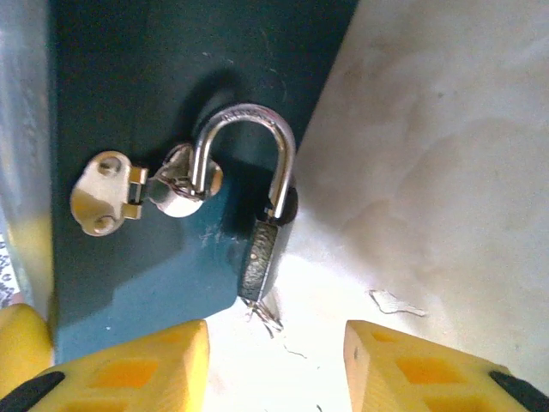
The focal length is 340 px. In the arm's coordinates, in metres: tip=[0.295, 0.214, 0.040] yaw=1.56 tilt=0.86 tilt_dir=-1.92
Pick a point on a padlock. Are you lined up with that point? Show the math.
Padlock: pixel (262, 253)
Going straight down, the gripper lands at: (342, 302)
Error right in the picture ~ -0.015 m
Error up in the picture ~ 0.019 m
Picture right, in the arm's axes = (cos(yaw), sin(yaw)) = (cos(1.56), sin(1.56)) = (0.011, 1.000)
Picture up, in the arm's axes = (-sin(yaw), cos(yaw)) = (-1.000, 0.011)
Move = error right * picture right + error up * picture up = -0.015 * (0.011, 1.000) + 0.019 * (-1.000, 0.011) = (-0.019, -0.015) m
Goal = tip + move = (0.295, 0.214) + (-0.019, -0.015) = (0.276, 0.199) m
Length of the move = sqrt((-0.019)**2 + (-0.015)**2) = 0.024 m
Lined up (within 0.02 m)? 0.024 >= 0.02, so no
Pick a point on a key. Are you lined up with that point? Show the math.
Key: pixel (270, 321)
Going straight down, the gripper lands at: (342, 302)
Error right in the picture ~ -0.036 m
Error up in the picture ~ -0.021 m
Picture right, in the arm's axes = (cos(yaw), sin(yaw)) = (cos(1.56), sin(1.56)) = (0.011, 1.000)
Picture up, in the arm's axes = (-sin(yaw), cos(yaw)) = (-1.000, 0.011)
Move = error right * picture right + error up * picture up = -0.036 * (0.011, 1.000) + (-0.021) * (-1.000, 0.011) = (0.021, -0.036) m
Goal = tip + move = (0.295, 0.214) + (0.021, -0.036) = (0.316, 0.178) m
Length of the move = sqrt(0.021**2 + (-0.036)**2) = 0.042 m
Lined up (within 0.02 m)? 0.042 >= 0.02, so no
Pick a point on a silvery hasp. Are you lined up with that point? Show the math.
Silvery hasp: pixel (107, 193)
Going straight down, the gripper lands at: (342, 302)
Error right in the picture ~ -0.017 m
Error up in the picture ~ 0.042 m
Picture right, in the arm's axes = (cos(yaw), sin(yaw)) = (cos(1.56), sin(1.56)) = (0.011, 1.000)
Picture up, in the arm's axes = (-sin(yaw), cos(yaw)) = (-1.000, 0.011)
Move = error right * picture right + error up * picture up = -0.017 * (0.011, 1.000) + 0.042 * (-1.000, 0.011) = (-0.042, -0.017) m
Goal = tip + move = (0.295, 0.214) + (-0.042, -0.017) = (0.253, 0.197) m
Length of the move = sqrt((-0.042)**2 + (-0.017)**2) = 0.045 m
Lined up (within 0.02 m)? 0.045 >= 0.02, so no
